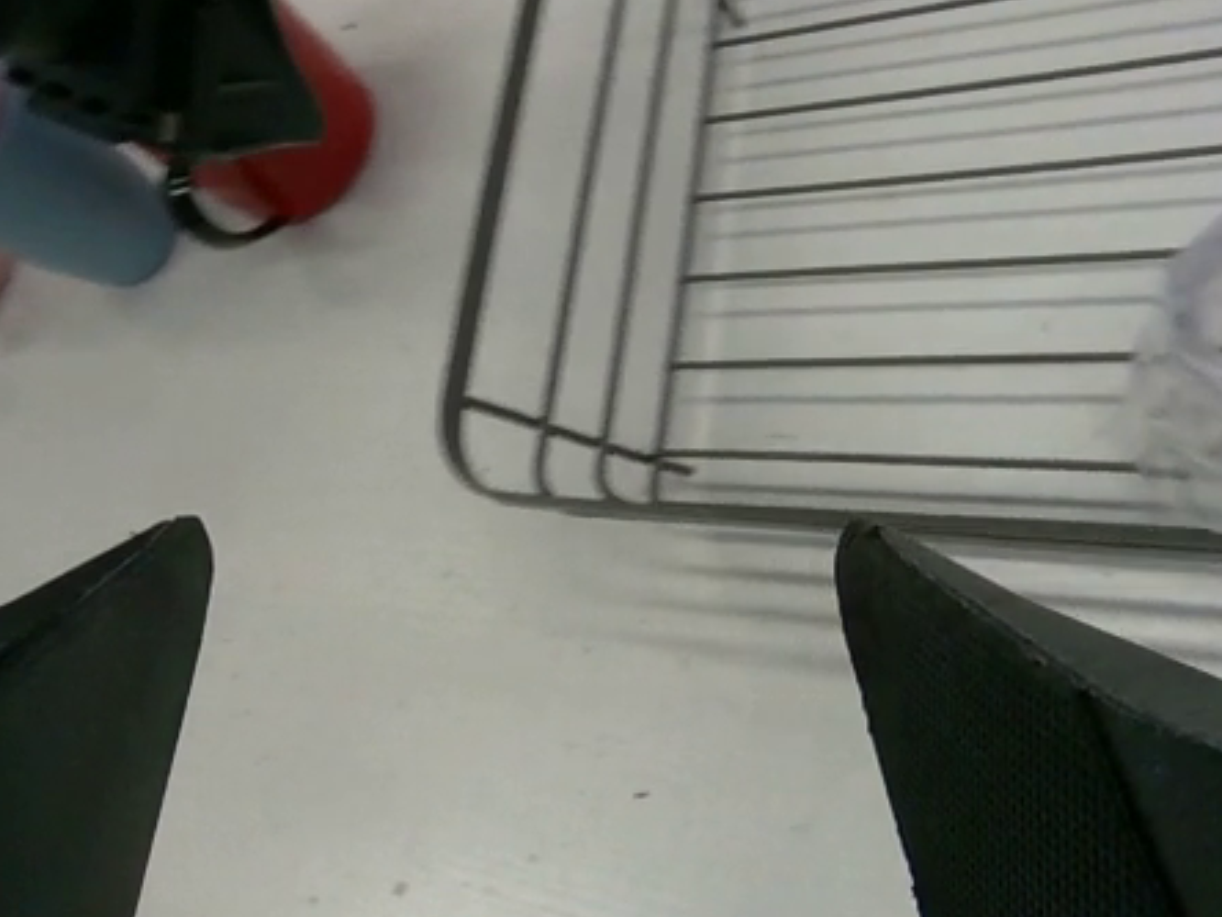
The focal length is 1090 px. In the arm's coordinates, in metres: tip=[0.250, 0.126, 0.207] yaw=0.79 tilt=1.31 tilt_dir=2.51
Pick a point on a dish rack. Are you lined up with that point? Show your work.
Dish rack: pixel (917, 28)
Going straight down, the gripper lands at: (848, 688)
Gap right in the picture ≈ 0.048 m
Gap up in the picture ≈ 0.215 m
Picture right, in the arm's axes = (cos(yaw), sin(yaw)) = (cos(0.79), sin(0.79)) = (0.704, 0.710)
Picture up, in the arm's axes = (-sin(yaw), cos(yaw)) = (-0.710, 0.704)
Move = gap right × picture right + gap up × picture up = 0.048 × (0.704, 0.710) + 0.215 × (-0.710, 0.704) = (-0.119, 0.185) m
Goal = tip + move = (0.250, 0.126) + (-0.119, 0.185) = (0.131, 0.311) m
Distance to move = √((-0.119)² + 0.185²) = 0.220 m
Lined up (within 0.02 m)? 0.220 ≥ 0.02, so no
